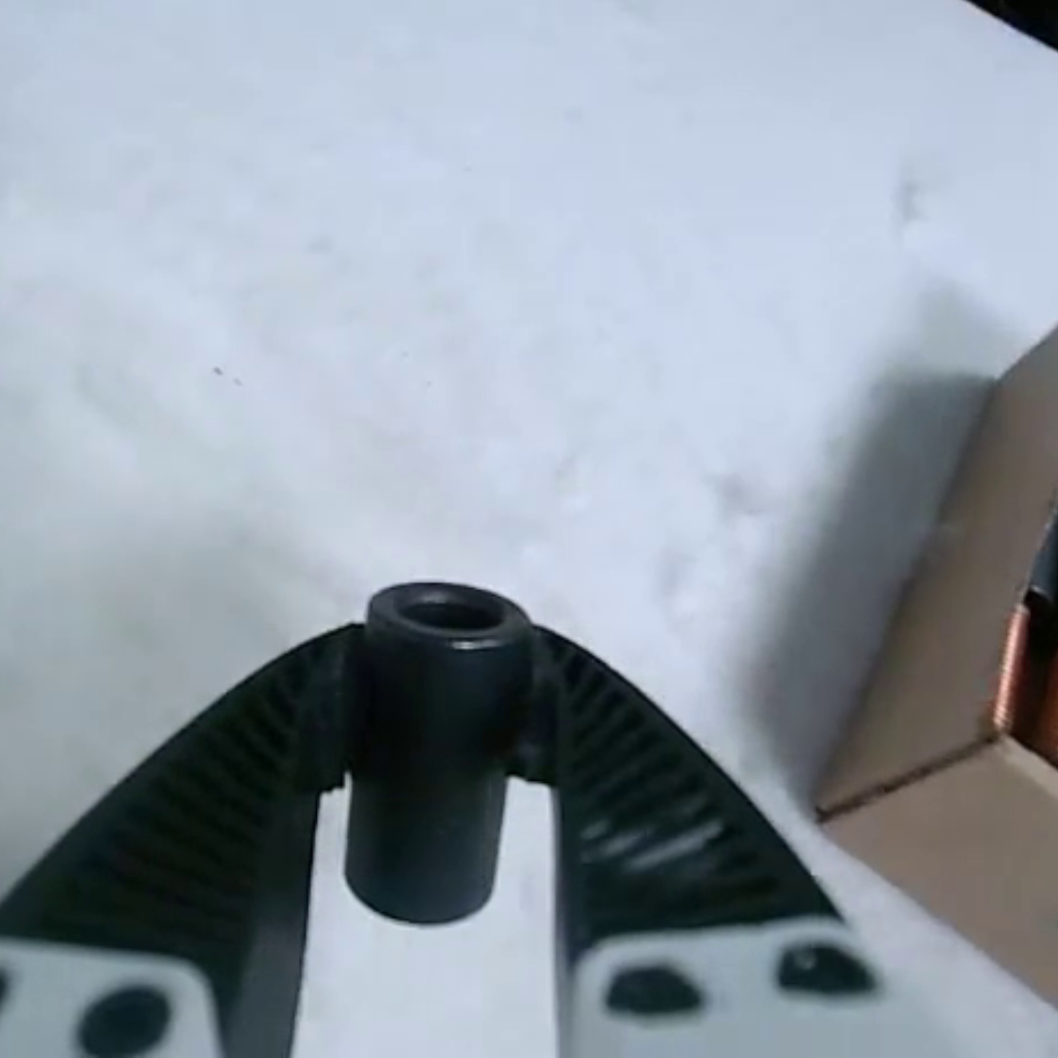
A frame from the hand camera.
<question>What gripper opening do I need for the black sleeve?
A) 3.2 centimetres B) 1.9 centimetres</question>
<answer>B)</answer>
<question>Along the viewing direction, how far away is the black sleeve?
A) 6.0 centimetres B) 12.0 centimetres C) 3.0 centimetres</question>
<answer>B)</answer>
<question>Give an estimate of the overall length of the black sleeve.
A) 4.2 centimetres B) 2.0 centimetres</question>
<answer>A)</answer>
